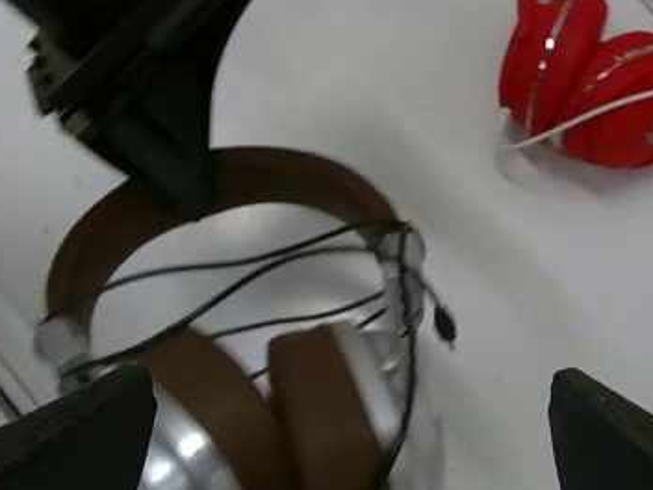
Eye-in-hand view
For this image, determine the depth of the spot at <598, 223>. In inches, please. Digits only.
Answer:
17.9
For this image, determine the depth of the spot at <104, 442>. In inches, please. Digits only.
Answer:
4.9
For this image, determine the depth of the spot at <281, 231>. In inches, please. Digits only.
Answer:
18.8
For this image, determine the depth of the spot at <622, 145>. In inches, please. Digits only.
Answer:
16.5
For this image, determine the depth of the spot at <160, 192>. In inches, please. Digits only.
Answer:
13.5
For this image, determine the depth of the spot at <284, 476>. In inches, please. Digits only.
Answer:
8.8
